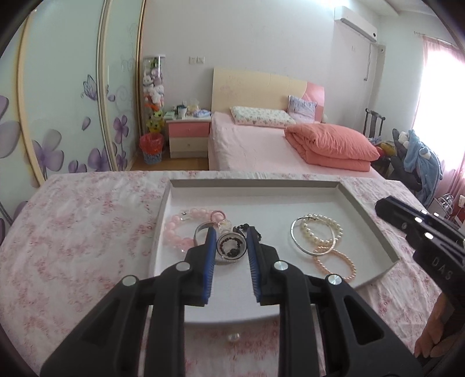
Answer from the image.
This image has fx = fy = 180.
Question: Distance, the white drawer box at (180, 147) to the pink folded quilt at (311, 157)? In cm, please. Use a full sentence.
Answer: The straight-line distance between the white drawer box at (180, 147) and the pink folded quilt at (311, 157) is 133.1 cm.

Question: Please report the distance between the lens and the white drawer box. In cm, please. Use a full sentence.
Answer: Looking through the camera, the white drawer box is about 184.0 cm away.

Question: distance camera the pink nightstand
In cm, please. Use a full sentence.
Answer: The distance from the camera to the pink nightstand is 178.5 cm.

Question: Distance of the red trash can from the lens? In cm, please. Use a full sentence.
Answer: The red trash can sits 165.2 cm from the camera.

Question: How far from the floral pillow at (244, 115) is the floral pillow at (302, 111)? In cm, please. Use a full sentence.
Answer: Between the floral pillow at (302, 111) and the floral pillow at (244, 115), the distance is 82.3 cm.

